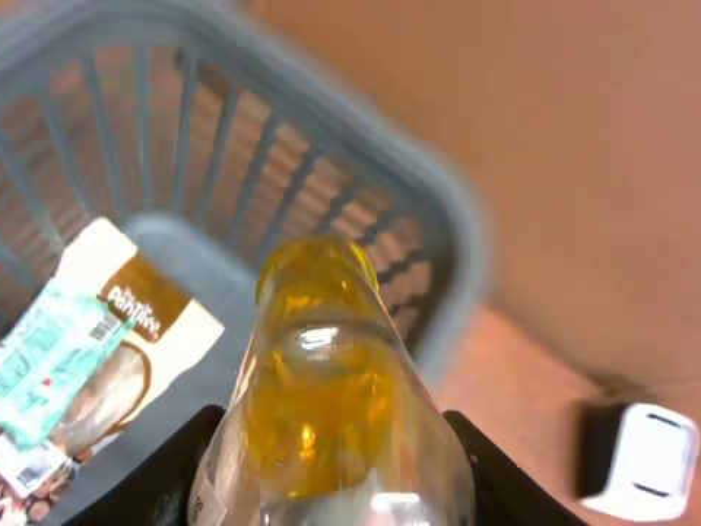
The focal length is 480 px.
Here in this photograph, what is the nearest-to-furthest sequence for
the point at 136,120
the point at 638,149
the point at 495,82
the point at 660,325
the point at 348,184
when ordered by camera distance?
1. the point at 348,184
2. the point at 136,120
3. the point at 638,149
4. the point at 495,82
5. the point at 660,325

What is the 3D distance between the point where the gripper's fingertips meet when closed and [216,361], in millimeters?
388

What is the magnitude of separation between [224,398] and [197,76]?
285mm

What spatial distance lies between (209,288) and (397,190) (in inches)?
9.97

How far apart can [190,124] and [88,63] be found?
0.089 meters

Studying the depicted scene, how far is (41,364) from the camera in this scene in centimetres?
35.0

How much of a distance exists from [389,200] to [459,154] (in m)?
0.218

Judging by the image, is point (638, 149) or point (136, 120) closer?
point (136, 120)

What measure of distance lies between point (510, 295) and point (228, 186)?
0.396 meters

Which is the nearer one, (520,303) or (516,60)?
(516,60)

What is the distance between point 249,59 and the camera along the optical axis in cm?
30.2

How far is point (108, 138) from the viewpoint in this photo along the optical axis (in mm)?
366

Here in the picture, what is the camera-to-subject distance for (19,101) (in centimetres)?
26.8

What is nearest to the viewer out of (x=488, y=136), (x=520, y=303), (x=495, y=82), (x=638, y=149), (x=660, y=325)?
(x=638, y=149)

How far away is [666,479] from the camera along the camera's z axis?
54.0 centimetres

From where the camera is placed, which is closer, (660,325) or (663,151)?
(663,151)

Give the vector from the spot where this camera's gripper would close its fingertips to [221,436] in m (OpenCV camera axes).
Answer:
(-0.018, -0.003, -0.012)

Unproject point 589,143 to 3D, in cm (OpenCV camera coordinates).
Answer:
(21.0, -10.4, 42.3)

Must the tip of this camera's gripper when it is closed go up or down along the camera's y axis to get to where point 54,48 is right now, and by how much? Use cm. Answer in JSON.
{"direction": "up", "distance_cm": 16.0}

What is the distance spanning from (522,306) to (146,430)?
0.467 metres

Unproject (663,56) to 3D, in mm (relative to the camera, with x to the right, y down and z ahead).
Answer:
(226, -149, 349)

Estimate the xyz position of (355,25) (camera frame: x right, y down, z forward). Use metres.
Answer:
(0.005, -0.235, 0.469)

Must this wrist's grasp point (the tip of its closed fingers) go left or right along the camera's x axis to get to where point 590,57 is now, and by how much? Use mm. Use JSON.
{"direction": "right", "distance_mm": 192}

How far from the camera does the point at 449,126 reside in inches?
19.38

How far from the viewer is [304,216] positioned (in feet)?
1.271

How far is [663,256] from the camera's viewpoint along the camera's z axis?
460 mm

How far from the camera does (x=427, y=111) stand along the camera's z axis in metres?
0.494
